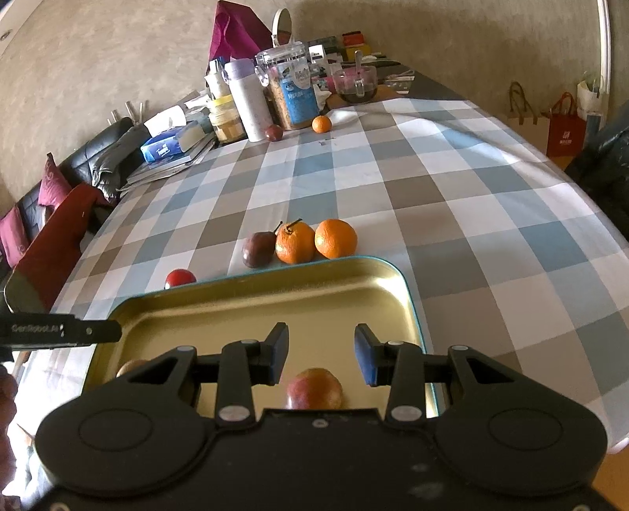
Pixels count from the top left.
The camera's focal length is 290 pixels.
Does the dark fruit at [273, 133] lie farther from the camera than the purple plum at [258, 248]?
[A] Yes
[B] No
[A]

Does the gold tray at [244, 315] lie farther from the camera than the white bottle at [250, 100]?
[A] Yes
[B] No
[B]

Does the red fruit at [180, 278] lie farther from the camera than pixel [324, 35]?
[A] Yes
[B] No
[B]

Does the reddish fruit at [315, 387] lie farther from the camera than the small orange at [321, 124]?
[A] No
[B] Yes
[A]

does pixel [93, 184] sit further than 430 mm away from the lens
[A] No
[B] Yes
[B]

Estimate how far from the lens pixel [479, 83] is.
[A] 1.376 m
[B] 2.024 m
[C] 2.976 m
[A]

